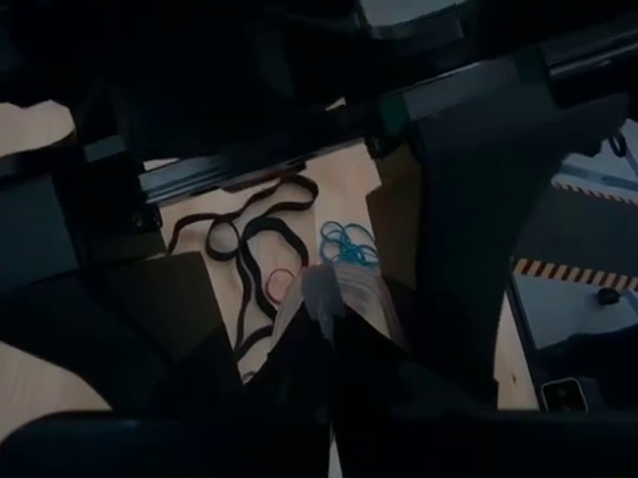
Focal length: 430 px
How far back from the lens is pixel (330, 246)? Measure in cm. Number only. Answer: 45.6
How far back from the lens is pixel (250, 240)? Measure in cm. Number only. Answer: 42.4
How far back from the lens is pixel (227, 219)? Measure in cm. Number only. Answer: 42.6
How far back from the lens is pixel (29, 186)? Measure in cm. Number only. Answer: 6.7
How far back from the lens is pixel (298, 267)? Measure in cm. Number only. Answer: 43.0
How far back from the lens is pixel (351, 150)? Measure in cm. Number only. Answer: 54.1
